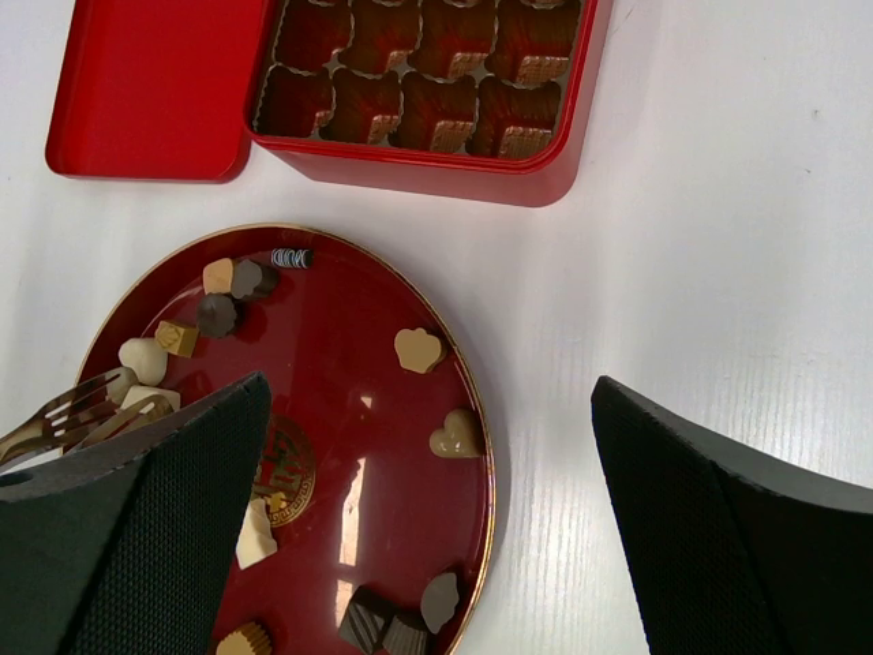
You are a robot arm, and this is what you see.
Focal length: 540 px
Suppose the dark chocolate at (368,613) gets towed away from the white chocolate at (141,355). Which side of the dark chocolate at (368,613) is at the back, left or right? Format: JSON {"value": "left"}
If a robot asked for the item further right, in the camera's view, chose wrongly, which did it take, the white chocolate at (141,355) or the dark chocolate at (368,613)? Format: JSON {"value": "the white chocolate"}
Does a leftward nudge carry the gold emblem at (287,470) toward the centre or away from the centre of the image? Format: JSON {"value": "away from the centre"}
Would telling the robot to swing its gripper rightward in the camera frame send it away from it or toward it, with respect to the gold emblem? Format: JSON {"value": "away from it"}
Would a line sliding down from the top of the photo reach the gold emblem before the white chocolate at (141,355)? Format: JSON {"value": "no"}
